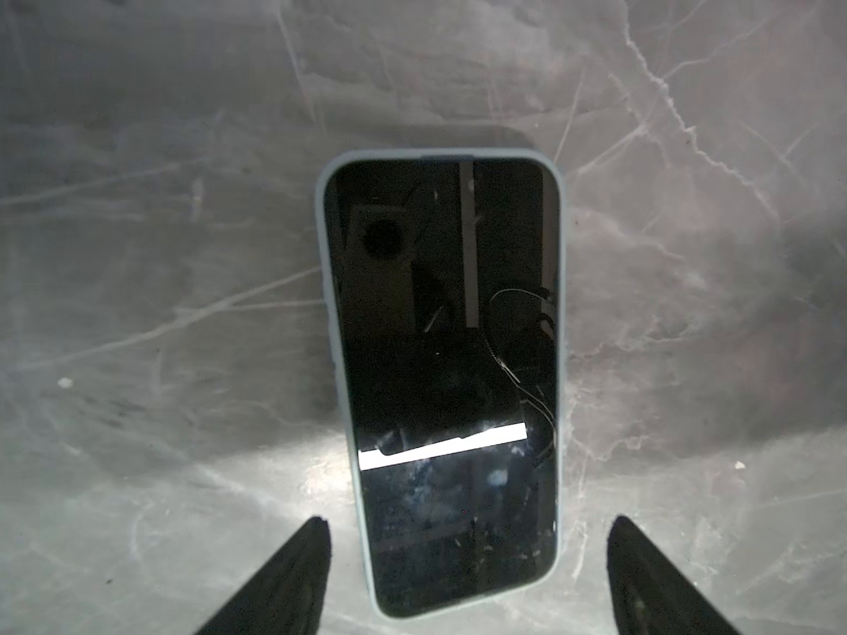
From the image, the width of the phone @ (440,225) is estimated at 7.7 centimeters.
